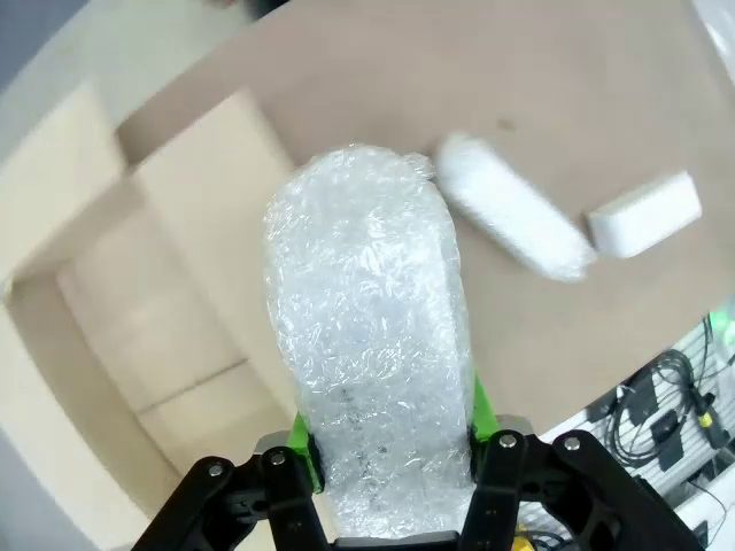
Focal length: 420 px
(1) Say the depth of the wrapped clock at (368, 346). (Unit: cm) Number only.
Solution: 10.8
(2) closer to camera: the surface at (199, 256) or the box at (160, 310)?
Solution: surface at (199, 256)
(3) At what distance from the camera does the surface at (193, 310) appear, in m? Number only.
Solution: 0.448
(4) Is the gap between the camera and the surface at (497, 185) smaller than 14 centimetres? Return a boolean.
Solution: False
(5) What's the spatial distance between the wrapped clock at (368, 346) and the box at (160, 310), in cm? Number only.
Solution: 41.9
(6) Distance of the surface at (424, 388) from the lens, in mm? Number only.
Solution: 111
